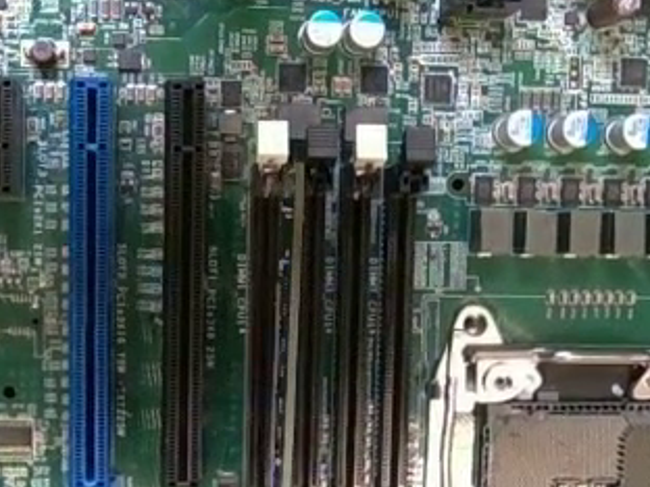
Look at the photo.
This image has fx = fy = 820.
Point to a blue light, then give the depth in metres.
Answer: not in this picture
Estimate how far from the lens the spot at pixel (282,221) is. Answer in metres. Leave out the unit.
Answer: 0.186
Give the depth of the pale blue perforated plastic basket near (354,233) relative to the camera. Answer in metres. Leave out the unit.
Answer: no pale blue perforated plastic basket in this image
